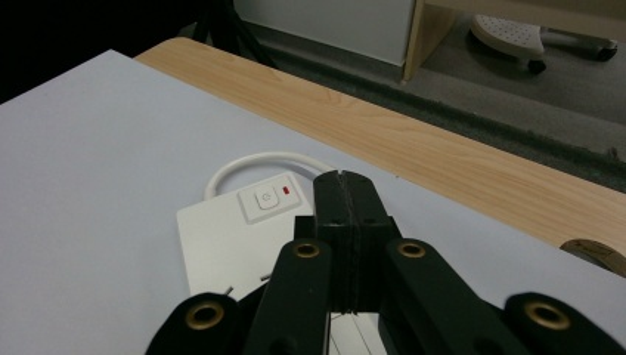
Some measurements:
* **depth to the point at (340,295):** 0.080 m
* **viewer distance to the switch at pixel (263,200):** 0.212 m
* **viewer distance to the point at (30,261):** 0.223 m
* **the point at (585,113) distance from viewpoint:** 1.225 m
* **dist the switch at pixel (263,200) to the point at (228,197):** 0.026 m
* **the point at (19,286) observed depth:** 0.211 m
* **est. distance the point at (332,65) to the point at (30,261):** 1.467 m
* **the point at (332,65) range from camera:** 1.533 m
